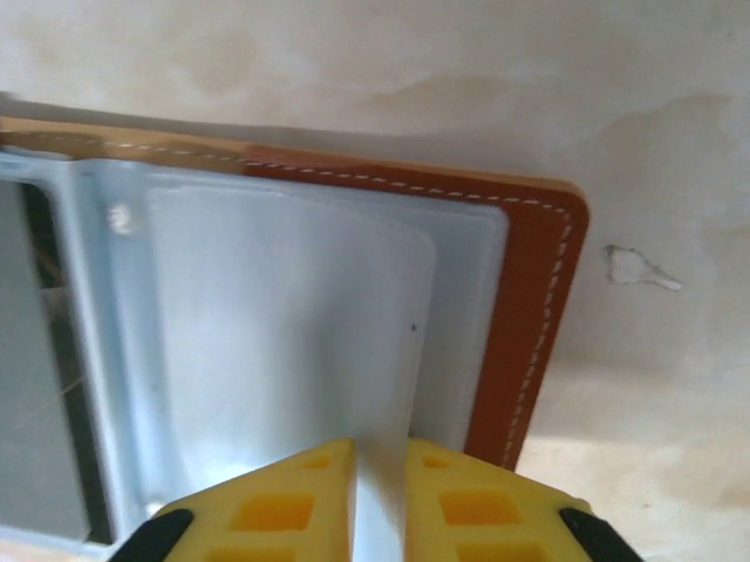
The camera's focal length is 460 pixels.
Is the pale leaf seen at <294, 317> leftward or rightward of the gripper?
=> Left
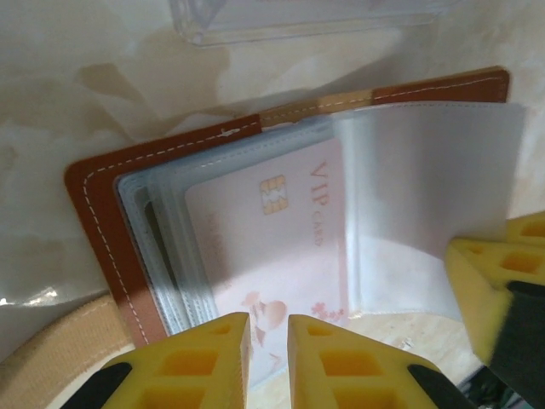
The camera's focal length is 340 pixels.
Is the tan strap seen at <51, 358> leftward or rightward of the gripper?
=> Left
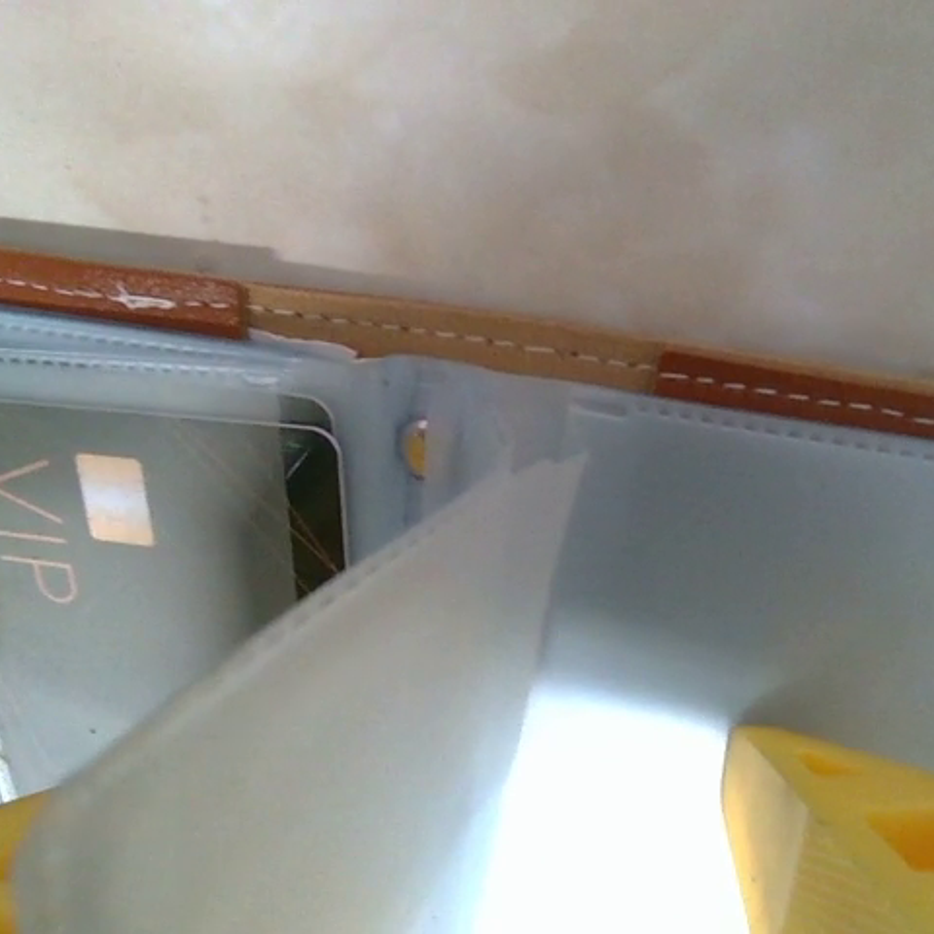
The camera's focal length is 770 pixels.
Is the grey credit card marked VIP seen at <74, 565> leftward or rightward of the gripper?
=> Left
